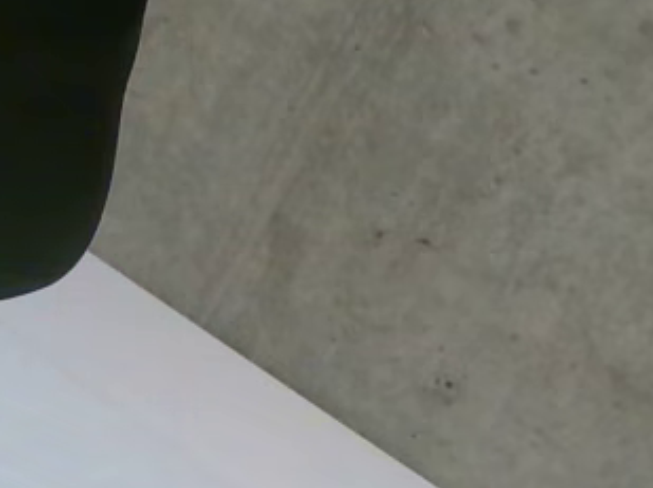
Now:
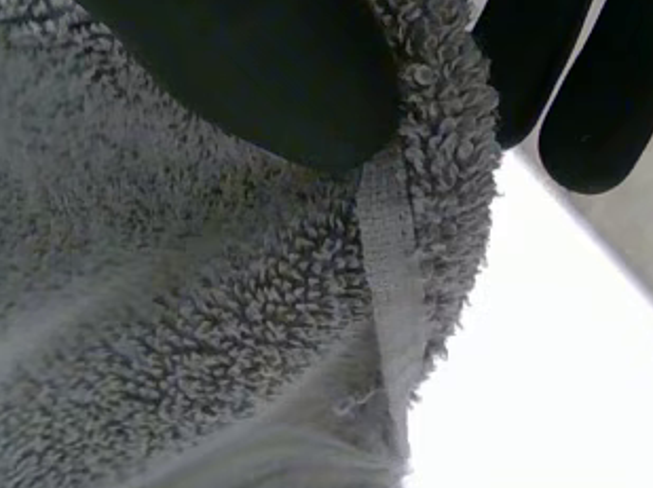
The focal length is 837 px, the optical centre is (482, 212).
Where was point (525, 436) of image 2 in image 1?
out of view
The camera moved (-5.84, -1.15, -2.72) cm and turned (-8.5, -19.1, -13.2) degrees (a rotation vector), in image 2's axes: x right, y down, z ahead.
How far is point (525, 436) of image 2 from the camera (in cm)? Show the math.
Same point in image 1: out of view, so can't triangulate
Depth by eye ≈ 47.6 cm
